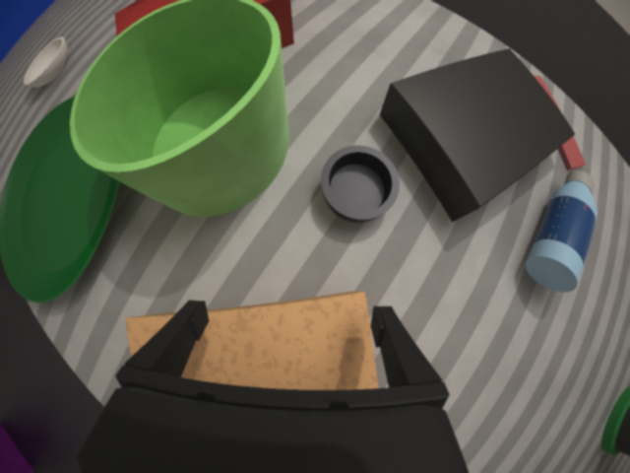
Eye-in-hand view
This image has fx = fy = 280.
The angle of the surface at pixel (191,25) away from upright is 2 degrees.
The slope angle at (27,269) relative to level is 32 degrees.
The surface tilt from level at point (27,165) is 33 degrees.
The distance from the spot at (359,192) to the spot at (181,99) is 0.166 meters.
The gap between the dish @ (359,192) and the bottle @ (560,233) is 0.113 meters.
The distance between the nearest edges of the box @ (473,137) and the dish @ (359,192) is 0.026 meters.
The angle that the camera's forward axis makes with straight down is 10 degrees.
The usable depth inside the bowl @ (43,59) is 0.028 meters.
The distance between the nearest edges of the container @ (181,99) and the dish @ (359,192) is 0.030 meters.
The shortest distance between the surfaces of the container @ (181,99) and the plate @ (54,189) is 0.010 meters.
